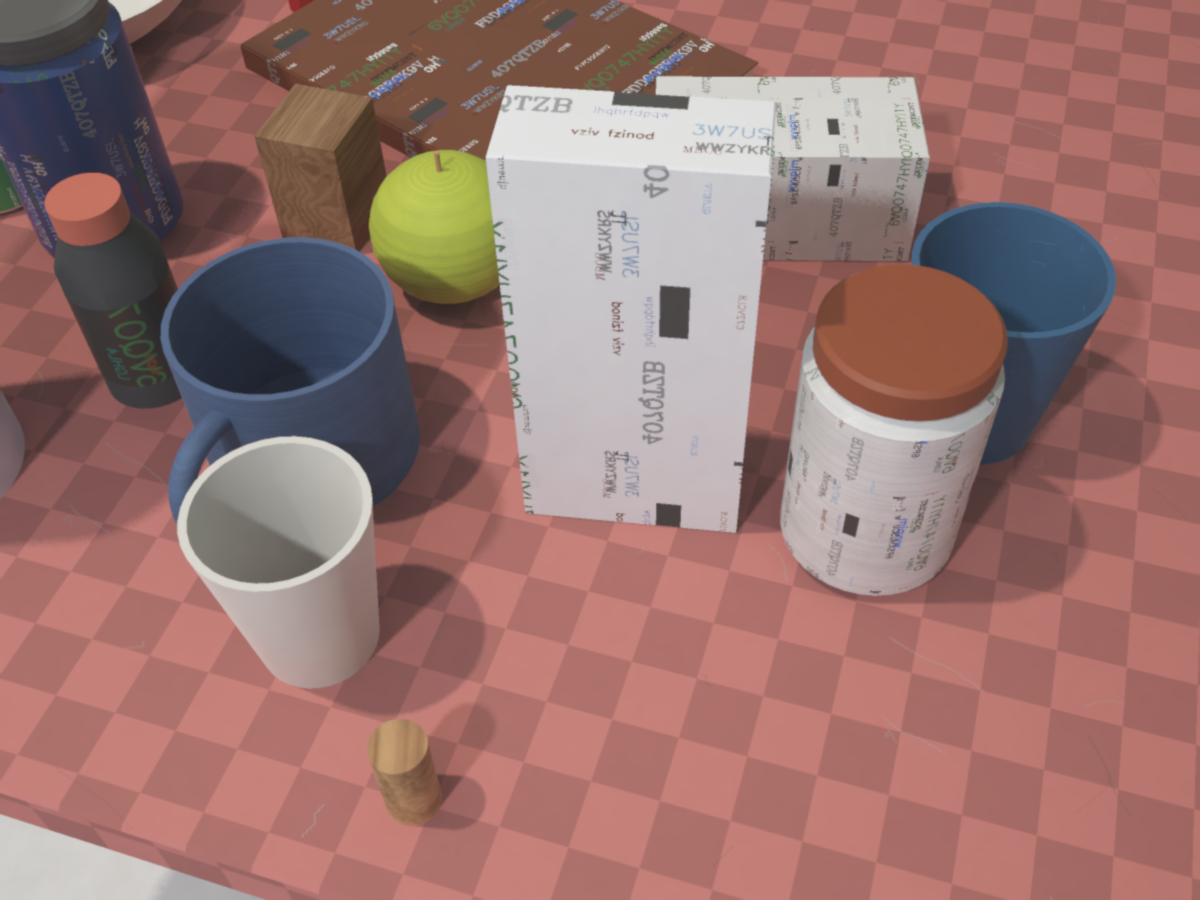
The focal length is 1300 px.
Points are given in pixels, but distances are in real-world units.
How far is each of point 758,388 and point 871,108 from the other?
147 millimetres

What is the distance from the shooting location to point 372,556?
0.467m

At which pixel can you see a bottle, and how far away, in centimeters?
[114, 286], 53.7 centimeters

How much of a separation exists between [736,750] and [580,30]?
0.449 metres

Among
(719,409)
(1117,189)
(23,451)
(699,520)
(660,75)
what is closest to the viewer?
(719,409)

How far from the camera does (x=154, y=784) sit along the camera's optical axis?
47.5 centimetres

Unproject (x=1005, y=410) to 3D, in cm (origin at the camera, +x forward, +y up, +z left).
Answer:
(52.6, 1.6, -16.3)

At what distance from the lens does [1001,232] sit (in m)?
0.540

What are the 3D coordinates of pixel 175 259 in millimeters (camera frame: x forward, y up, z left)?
(656, 96, 214)

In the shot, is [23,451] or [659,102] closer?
[659,102]

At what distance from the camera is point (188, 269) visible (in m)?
0.652

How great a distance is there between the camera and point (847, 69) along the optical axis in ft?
2.450

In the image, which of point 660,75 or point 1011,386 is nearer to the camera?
point 1011,386

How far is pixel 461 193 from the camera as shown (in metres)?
0.585

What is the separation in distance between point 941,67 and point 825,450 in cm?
37.5

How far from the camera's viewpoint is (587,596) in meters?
0.523

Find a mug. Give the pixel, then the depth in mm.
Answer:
(288, 344), 585 mm

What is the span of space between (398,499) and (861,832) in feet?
0.763

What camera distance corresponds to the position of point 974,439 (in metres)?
0.451
